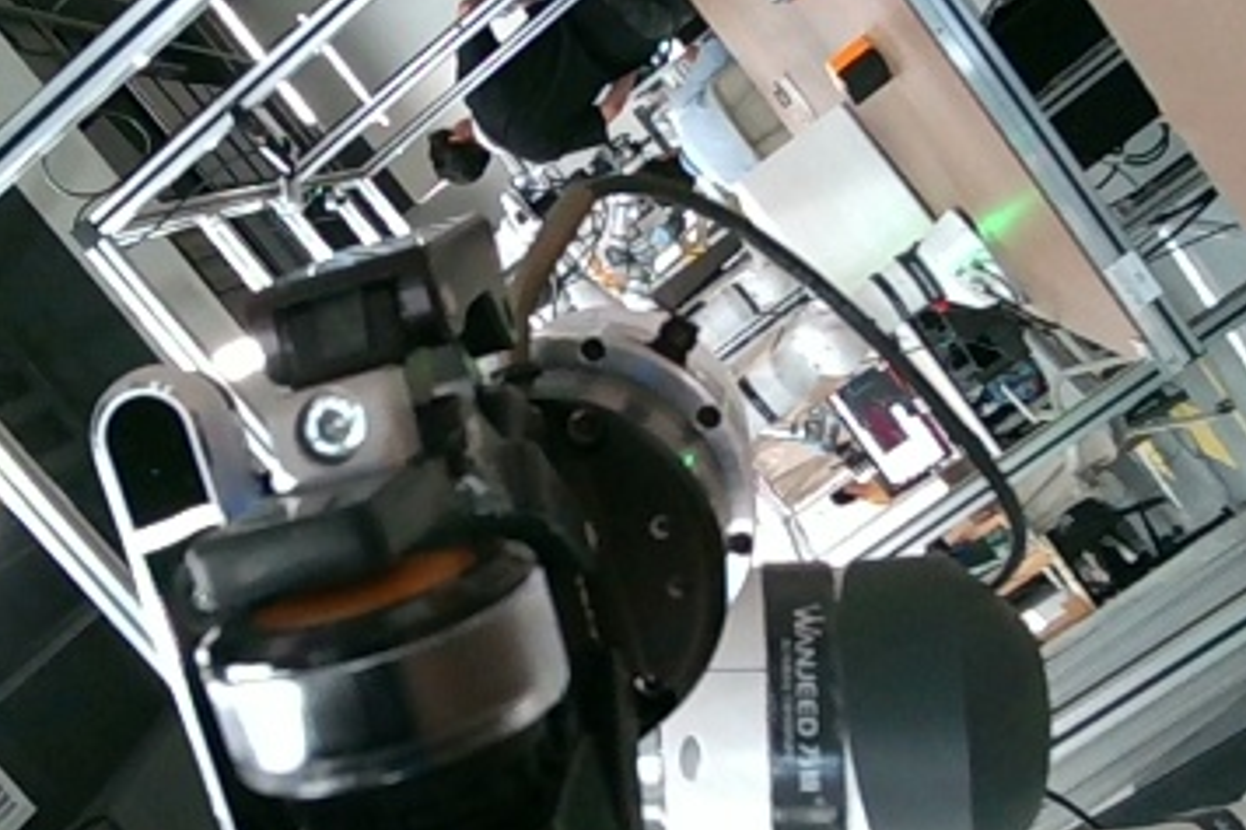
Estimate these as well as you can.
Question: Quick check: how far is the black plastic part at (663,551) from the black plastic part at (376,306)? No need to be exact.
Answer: 88 millimeters

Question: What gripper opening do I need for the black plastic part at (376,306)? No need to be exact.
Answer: 18 millimeters

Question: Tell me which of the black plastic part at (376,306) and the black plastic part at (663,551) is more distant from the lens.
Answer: the black plastic part at (663,551)

